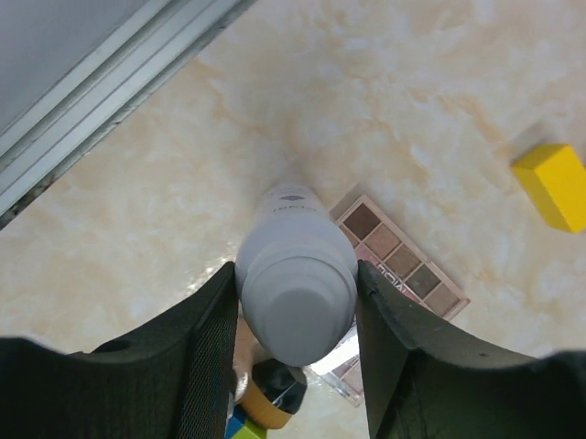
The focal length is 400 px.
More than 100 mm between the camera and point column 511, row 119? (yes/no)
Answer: Yes.
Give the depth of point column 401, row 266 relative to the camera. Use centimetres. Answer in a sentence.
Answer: Along the camera's viewing axis, point column 401, row 266 is 26.0 cm out.
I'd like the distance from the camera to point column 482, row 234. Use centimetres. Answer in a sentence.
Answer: From the lens, point column 482, row 234 is about 25.8 cm away.
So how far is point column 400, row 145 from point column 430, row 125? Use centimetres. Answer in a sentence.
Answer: The vector from point column 400, row 145 to point column 430, row 125 has a length of 2.2 cm.
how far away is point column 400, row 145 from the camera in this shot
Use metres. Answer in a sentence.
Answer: From the lens, point column 400, row 145 is about 0.246 m away.
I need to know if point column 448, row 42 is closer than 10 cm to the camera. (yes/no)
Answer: No.
